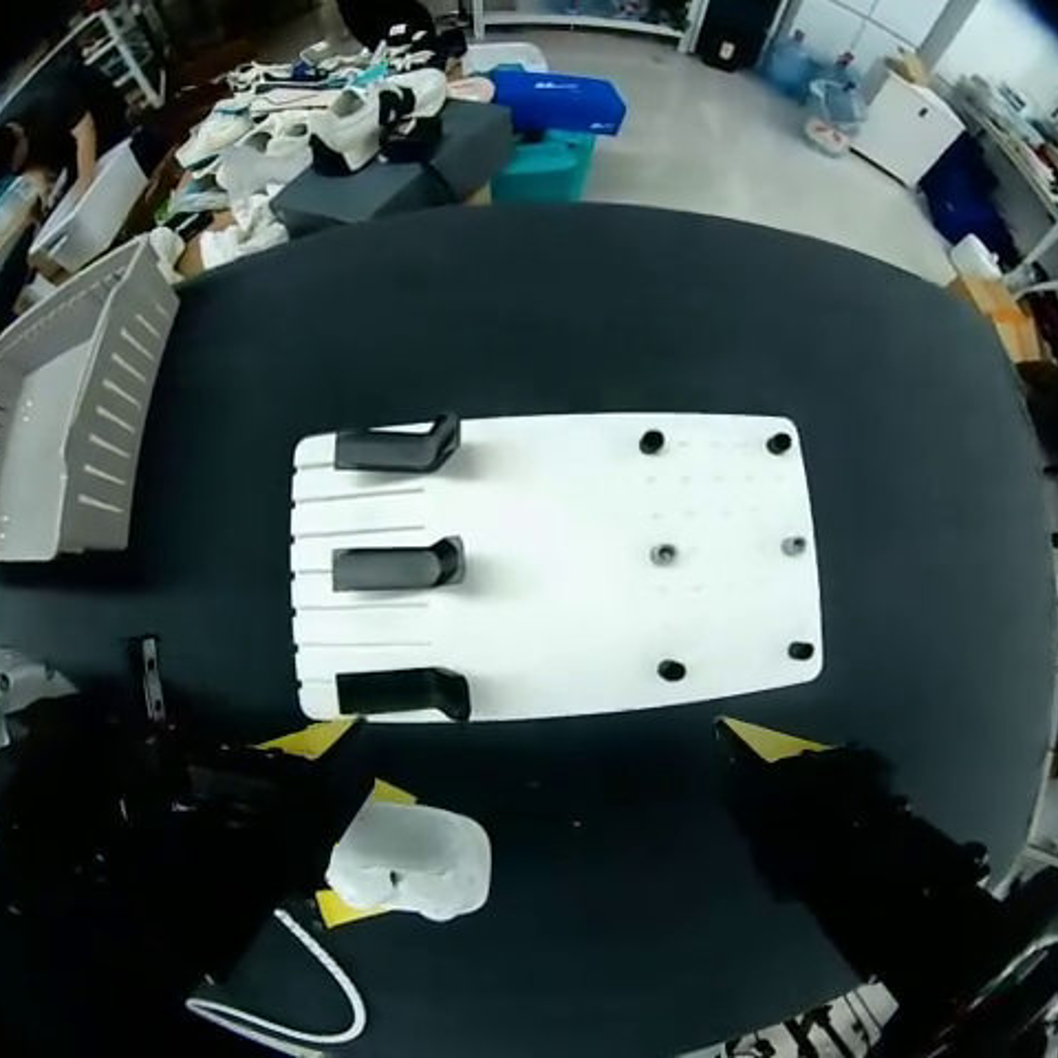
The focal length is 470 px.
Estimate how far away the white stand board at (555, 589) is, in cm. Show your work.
Real size ≈ 15.7 cm
Edge pixels: (543, 417), (564, 714)
Apparent size = √((564 − 543)² + (714 − 417)²) = 298 px
Distance = focal length × real size ÷ apparent size = 470 × 15.7 ÷ 298 = 24.8 cm
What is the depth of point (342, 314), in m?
0.26
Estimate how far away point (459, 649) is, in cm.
22.9
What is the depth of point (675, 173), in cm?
117.5
